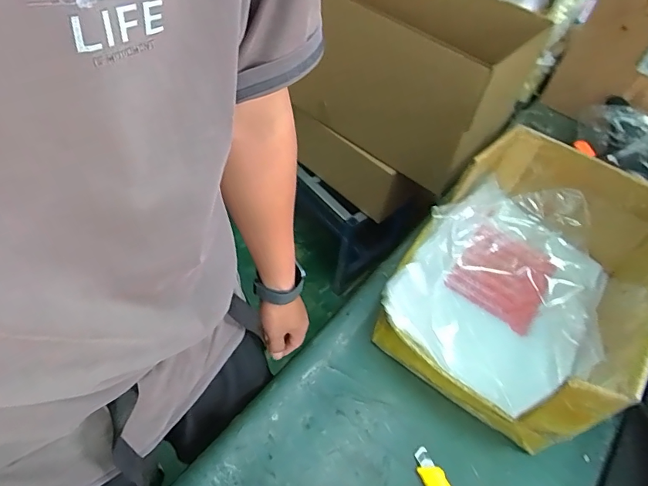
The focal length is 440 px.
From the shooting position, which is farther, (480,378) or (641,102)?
(641,102)

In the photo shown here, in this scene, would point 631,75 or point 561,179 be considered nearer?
point 561,179

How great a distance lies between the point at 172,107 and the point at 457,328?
0.583 meters

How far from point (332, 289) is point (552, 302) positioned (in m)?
0.894

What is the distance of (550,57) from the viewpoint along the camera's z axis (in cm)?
112.0

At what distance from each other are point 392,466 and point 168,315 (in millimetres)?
436

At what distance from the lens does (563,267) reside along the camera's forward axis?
0.763m

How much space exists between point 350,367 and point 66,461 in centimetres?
40.2

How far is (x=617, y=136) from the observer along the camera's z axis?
95.8 centimetres

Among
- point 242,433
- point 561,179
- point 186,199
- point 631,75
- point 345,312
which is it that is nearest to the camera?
point 186,199

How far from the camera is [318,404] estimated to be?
65.2cm

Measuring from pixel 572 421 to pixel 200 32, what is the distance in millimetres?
562

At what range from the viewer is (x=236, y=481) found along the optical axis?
581 mm

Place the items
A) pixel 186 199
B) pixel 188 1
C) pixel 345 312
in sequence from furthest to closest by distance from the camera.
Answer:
pixel 345 312, pixel 186 199, pixel 188 1

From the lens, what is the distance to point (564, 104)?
3.617 feet

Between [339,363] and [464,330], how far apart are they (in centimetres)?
20.3

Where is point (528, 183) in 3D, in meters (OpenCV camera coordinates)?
(0.371, -0.106, 0.786)

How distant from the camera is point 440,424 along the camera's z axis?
0.649m

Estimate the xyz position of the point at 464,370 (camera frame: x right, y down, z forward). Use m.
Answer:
(0.210, 0.190, 0.649)

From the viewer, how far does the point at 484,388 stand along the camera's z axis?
0.646 meters

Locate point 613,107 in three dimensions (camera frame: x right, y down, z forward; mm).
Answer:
(660, -308, 983)

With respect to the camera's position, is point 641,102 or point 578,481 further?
point 641,102

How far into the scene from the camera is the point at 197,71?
221mm
